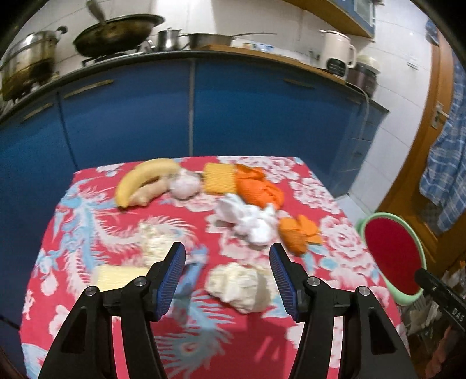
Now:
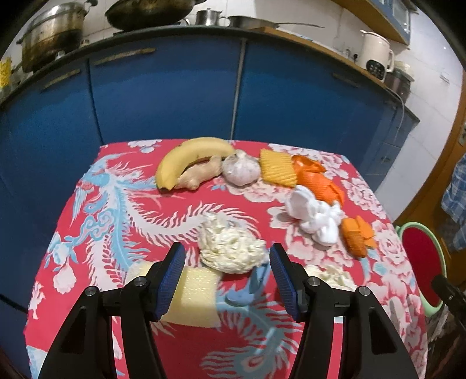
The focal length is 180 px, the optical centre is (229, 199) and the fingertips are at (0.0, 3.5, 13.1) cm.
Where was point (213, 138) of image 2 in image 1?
[163, 159]
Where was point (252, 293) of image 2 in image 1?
[182, 287]
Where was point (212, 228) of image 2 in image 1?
[145, 235]
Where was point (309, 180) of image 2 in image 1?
[245, 186]
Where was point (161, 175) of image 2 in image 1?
[118, 196]
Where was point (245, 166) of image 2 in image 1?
[184, 181]
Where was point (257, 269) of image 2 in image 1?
[189, 268]
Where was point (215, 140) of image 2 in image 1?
[163, 160]
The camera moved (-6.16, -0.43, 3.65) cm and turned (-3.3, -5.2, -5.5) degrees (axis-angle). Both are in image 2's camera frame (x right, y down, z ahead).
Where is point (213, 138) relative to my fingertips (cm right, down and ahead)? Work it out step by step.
Same point in image 1: (163, 159)
Lens distortion: too large to triangulate
Depth ≈ 28.5 cm
Right of the camera ≈ -2.5 cm
Down from the camera ≈ -10.0 cm
Offset = (right, down, depth) - fingertips = (-2.5, -10.0, 28.5) - (0.0, 3.5, 13.1) = (-2.5, -13.5, 15.4) cm
Is that point where the fingertips would close? no
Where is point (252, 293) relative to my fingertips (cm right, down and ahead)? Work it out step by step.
Same point in image 1: (182, 287)
Lens distortion: too large to triangulate
Depth ≈ 14.3 cm
Right of the camera ≈ 2.0 cm
Down from the camera ≈ 8.3 cm
Offset = (right, down, depth) - fingertips = (2.0, 8.3, 14.3) - (0.0, 3.5, 13.1) = (2.0, 4.8, 1.2) cm
Is that point where the fingertips would close? no
